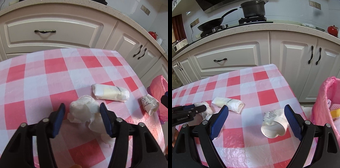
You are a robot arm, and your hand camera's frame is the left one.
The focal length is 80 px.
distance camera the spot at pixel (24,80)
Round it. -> 0.15 m.
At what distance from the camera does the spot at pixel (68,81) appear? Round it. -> 0.18 m.
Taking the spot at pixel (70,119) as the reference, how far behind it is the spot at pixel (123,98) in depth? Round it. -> 0.05 m.
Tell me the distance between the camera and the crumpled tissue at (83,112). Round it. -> 0.11 m.
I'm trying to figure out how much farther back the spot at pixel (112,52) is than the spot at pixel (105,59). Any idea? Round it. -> 0.05 m.
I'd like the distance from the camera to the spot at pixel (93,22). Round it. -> 0.32 m.
